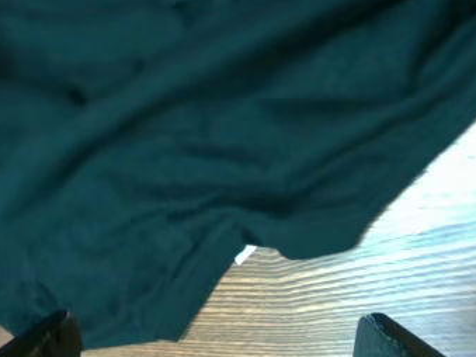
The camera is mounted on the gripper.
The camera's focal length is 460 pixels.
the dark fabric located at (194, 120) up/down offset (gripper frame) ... Down: 3.2 cm
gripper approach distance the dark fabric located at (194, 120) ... 24.0 cm
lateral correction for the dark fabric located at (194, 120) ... Left: 1.7 cm
